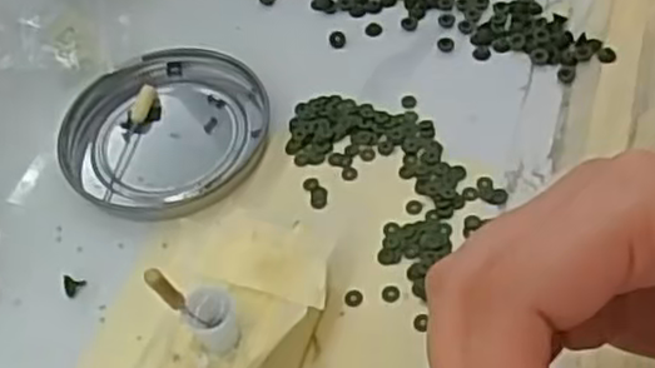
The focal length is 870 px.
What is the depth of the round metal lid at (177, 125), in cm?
33.7
